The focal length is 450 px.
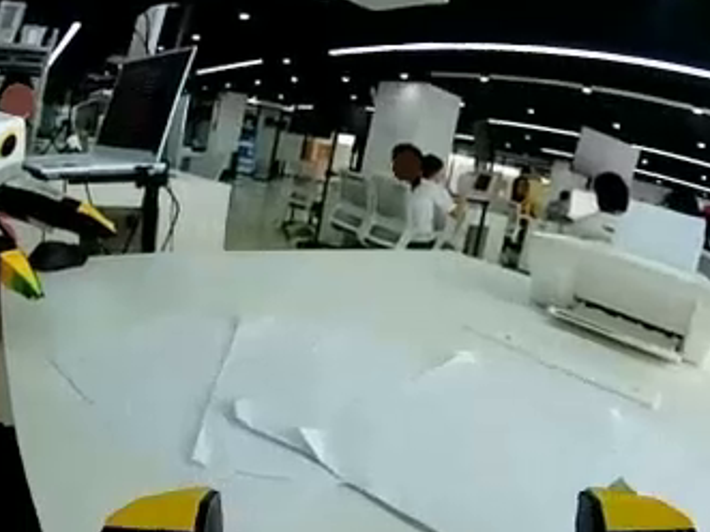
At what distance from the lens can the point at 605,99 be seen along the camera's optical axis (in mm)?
4728

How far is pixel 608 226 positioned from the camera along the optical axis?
245.8 cm

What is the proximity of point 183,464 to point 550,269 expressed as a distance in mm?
775

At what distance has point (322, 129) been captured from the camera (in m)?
5.195

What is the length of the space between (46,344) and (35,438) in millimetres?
156

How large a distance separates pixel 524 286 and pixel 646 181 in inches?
190.49

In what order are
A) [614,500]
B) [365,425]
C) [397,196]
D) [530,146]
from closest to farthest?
[614,500], [365,425], [397,196], [530,146]

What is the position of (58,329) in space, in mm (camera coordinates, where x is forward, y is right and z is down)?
(397, -313, 60)

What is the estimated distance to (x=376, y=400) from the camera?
391mm

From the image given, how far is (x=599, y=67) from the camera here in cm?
418.3

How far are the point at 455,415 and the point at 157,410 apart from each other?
256mm

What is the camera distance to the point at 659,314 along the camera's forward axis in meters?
0.700

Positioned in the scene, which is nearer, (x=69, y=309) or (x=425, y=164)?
(x=69, y=309)

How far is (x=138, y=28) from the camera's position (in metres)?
3.240

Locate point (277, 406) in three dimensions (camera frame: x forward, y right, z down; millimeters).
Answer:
(353, -65, 114)

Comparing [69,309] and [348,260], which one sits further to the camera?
[348,260]

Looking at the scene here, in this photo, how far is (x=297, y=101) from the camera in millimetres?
5356

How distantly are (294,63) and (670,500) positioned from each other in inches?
229.77

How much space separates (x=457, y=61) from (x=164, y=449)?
556.5 centimetres

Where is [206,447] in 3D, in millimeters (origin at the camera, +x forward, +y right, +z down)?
(281, -104, 122)

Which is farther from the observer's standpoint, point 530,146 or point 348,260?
point 530,146

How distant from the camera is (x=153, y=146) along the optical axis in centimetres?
80.9

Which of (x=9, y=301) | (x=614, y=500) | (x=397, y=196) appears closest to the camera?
(x=614, y=500)
